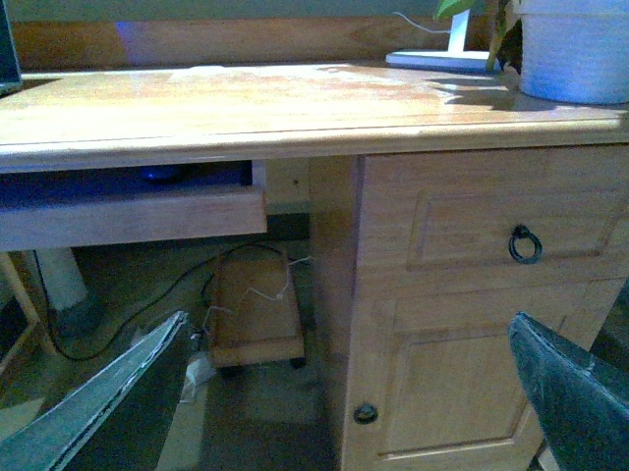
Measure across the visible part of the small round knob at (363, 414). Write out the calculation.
Physical size ≈ 4.2 cm
Endpoints: (353, 414), (377, 414)
Size in pixels = 377 − 353 = 24 px
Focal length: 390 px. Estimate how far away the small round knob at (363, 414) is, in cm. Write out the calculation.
Depth = focal length × physical size / size in pixels = 390 × 4.2 / 24 = 68.2 cm
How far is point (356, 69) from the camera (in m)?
0.73
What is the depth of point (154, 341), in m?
0.09
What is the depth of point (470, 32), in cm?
81.8
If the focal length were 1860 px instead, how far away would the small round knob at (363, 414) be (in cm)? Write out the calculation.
Depth = focal length × physical size / size in pixels = 1860 × 4.2 / 24 = 325.5 cm
